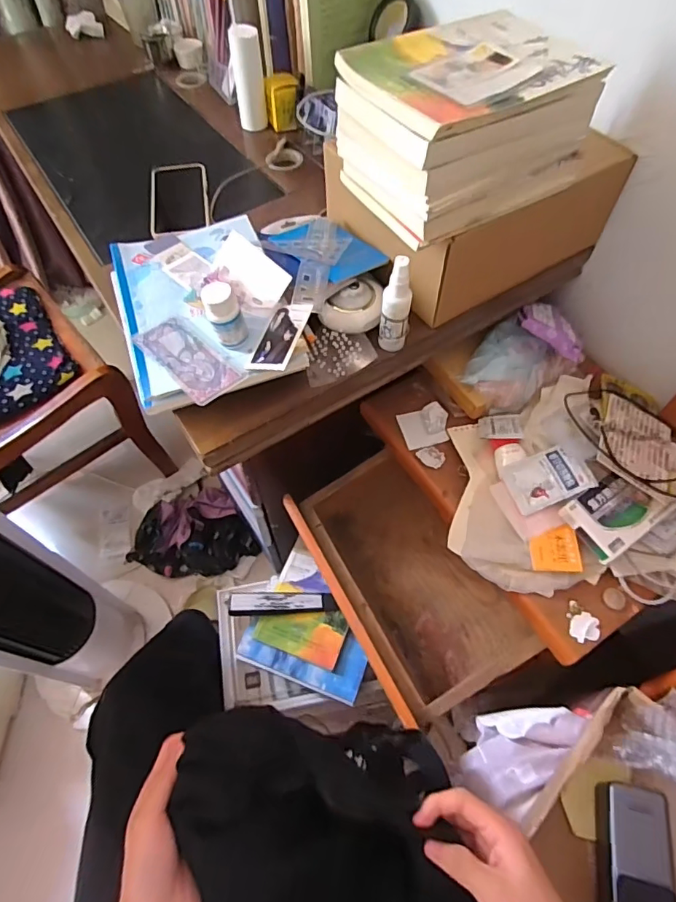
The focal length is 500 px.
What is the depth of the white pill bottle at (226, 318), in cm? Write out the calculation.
Edge pixels: (214, 280), (233, 348)
Actual size: about 7.2 cm
Apparent size = sqrt((233 - 214)^2 + (348 - 280)^2) = 71 px
Distance = focal length * actual size / apparent size = 500 * 7.2 / 71 = 50.7 cm
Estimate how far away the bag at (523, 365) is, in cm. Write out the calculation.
Edge pixels: (476, 392), (568, 322)
Actual size: about 16.1 cm
Apparent size = sqrt((568 - 476)^2 + (392 - 322)^2) = 116 px
Distance = focal length * actual size / apparent size = 500 * 16.1 / 116 = 69.4 cm
